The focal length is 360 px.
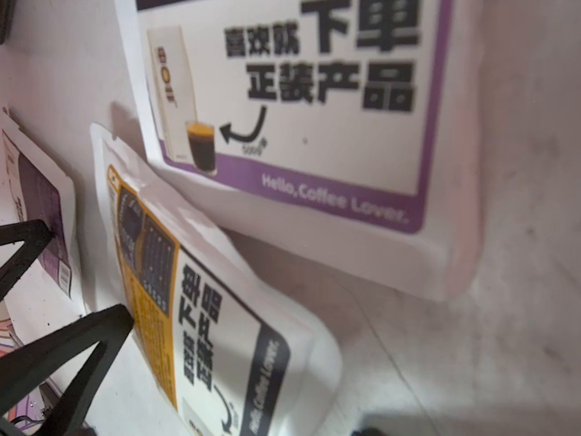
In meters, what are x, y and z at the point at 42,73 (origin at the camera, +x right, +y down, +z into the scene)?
(-0.132, -0.071, 0.179)

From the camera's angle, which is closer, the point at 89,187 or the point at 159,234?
the point at 159,234

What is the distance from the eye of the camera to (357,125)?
74 millimetres

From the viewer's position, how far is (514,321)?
0.234 feet

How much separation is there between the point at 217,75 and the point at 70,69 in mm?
108

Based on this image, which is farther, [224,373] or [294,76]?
[224,373]

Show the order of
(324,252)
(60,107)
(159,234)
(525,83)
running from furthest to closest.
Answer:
(60,107) → (159,234) → (324,252) → (525,83)

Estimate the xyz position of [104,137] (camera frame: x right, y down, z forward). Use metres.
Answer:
(-0.076, -0.030, 0.139)

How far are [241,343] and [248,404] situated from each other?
0.02 meters

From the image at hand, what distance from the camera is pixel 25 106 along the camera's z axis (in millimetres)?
209

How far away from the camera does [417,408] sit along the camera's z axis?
8.8cm

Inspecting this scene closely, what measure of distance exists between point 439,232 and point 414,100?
2.3 centimetres

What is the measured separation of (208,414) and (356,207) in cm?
8.7

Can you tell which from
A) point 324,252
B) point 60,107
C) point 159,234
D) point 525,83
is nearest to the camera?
point 525,83

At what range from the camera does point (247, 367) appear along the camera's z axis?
0.10 m

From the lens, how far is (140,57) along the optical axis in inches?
4.33

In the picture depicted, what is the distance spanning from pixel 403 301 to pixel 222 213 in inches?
2.13

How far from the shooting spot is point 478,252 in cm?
7.2

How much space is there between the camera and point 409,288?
8.2cm

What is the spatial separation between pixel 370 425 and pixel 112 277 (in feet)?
0.49

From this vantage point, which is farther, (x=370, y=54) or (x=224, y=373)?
(x=224, y=373)

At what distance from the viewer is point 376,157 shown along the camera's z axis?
0.07m

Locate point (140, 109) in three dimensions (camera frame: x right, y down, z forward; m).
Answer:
(-0.051, -0.034, 0.119)
